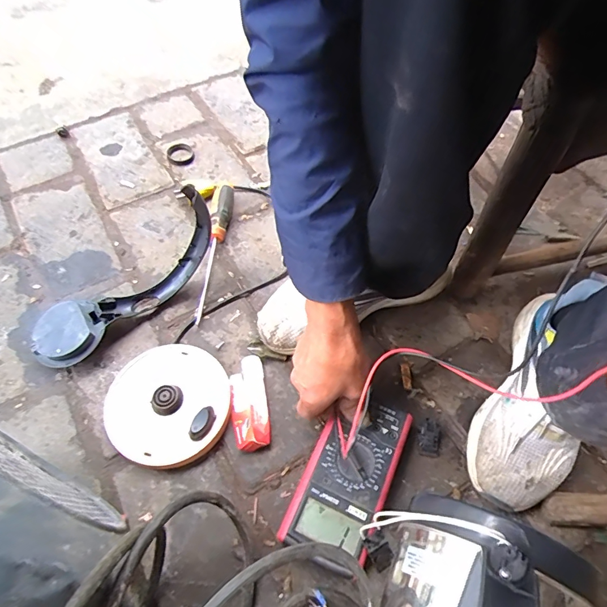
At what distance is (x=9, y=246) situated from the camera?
0.658 meters

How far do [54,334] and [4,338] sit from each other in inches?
4.11

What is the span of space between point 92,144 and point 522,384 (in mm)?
823

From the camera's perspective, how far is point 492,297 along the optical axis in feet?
1.988

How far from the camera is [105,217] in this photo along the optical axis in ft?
2.202

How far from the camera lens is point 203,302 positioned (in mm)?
582

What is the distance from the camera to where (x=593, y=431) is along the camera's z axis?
359 millimetres

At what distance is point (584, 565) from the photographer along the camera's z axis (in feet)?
1.051

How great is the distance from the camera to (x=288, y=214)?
0.345 meters

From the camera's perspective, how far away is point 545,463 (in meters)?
0.441

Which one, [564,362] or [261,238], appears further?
[261,238]

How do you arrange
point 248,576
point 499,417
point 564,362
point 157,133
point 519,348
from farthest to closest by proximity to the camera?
point 157,133 > point 519,348 > point 499,417 > point 564,362 > point 248,576

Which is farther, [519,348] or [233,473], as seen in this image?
[519,348]

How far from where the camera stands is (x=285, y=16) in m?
0.261

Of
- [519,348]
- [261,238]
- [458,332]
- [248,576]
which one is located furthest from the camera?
[261,238]

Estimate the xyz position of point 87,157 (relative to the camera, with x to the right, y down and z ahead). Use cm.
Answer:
(-40.1, -27.2, 76.5)

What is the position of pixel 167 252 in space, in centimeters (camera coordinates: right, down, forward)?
(-21.1, -7.9, 63.8)

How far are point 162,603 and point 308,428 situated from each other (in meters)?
0.224

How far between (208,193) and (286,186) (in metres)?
0.383

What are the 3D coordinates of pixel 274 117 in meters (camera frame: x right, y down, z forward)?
(-0.022, -0.138, 0.306)

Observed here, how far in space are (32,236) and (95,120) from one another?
0.982 feet

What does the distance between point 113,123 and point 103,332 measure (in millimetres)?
485

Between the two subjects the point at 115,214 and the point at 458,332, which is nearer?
the point at 458,332
